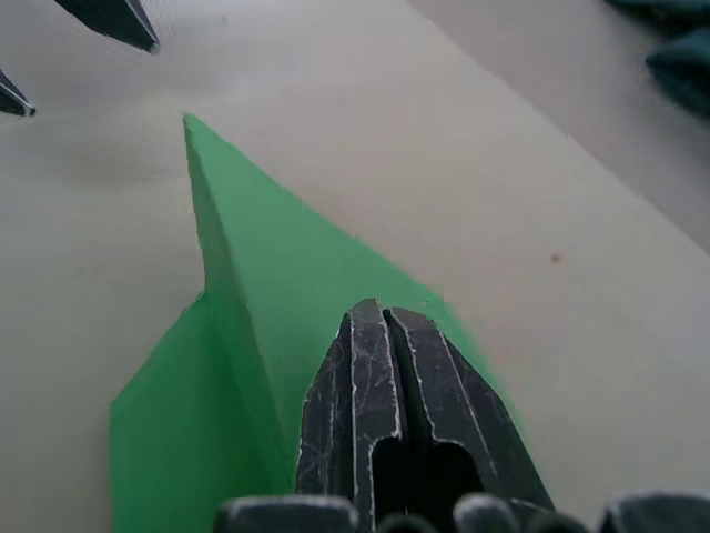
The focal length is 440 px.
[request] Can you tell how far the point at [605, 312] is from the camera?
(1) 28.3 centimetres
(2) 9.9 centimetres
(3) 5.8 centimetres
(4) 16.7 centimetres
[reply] (4)
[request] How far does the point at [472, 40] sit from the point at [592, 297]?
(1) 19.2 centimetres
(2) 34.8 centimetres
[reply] (1)
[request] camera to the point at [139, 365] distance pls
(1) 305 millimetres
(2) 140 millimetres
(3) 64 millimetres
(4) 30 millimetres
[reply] (2)
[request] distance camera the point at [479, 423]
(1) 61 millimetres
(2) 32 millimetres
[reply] (1)
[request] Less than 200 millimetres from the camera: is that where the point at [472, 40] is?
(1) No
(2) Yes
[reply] (1)
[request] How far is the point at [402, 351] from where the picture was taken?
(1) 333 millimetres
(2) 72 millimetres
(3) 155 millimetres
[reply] (2)
